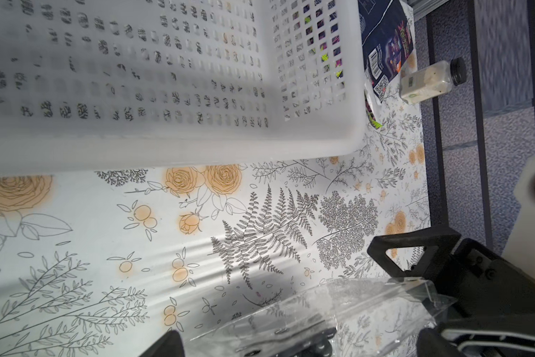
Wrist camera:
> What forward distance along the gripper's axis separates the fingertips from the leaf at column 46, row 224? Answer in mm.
About 81 millimeters along the axis.
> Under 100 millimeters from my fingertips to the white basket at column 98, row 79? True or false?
False.
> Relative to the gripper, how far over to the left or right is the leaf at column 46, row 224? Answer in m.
Close to 0.175 meters left.
